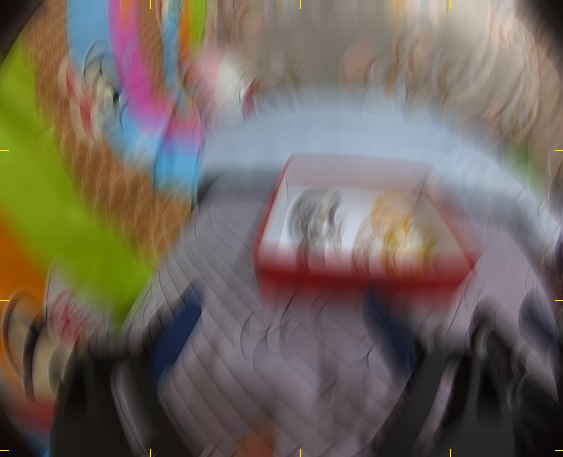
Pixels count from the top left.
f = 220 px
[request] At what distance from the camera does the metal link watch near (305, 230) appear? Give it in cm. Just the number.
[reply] 29.0
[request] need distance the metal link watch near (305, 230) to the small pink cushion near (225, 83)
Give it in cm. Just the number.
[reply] 76.4
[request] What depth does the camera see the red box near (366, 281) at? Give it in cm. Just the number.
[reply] 18.0
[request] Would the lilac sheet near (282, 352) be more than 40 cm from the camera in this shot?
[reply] No.
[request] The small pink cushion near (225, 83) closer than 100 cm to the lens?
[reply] Yes.
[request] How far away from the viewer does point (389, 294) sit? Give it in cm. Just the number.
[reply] 18.9
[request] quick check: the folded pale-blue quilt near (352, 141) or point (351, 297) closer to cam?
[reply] point (351, 297)
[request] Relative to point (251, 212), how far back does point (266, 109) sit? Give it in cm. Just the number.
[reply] 46.1
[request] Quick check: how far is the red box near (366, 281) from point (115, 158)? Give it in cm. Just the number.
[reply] 42.0
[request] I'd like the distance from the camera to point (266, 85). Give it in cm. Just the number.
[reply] 92.7
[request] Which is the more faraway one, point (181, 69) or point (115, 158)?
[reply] point (181, 69)
